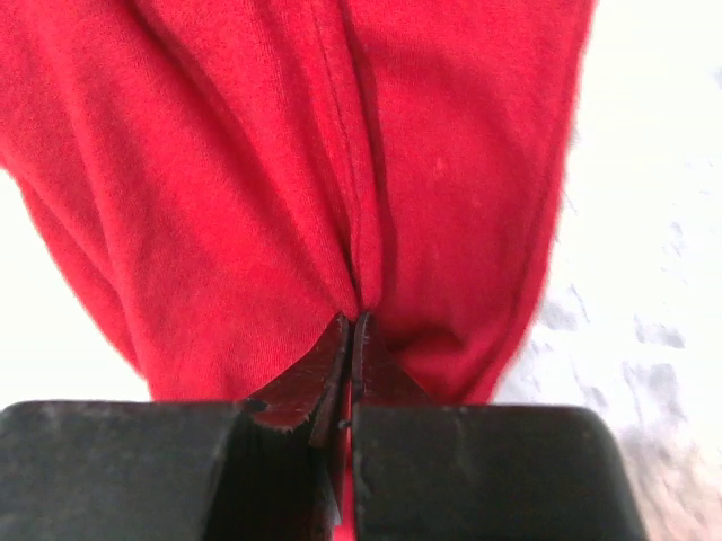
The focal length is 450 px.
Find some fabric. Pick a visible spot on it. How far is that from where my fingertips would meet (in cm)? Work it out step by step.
Where the fingertips would meet: pixel (354, 323), depth ≈ 14.9 cm
Fabric: pixel (241, 171), depth ≈ 13.5 cm
Ahead = object depth − fingertip depth = 13.5 − 14.9 = -1.4 cm
Right of the fingertips ≈ -3.4 cm
Down from the fingertips ≈ -4.8 cm
Total distance = √(ahead² + right² + down²) = √((-1.4)² + (-3.4)² + (-4.8)²) = 6.0 cm
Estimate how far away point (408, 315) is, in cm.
15.0
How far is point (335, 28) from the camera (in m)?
0.11
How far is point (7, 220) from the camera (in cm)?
17.0
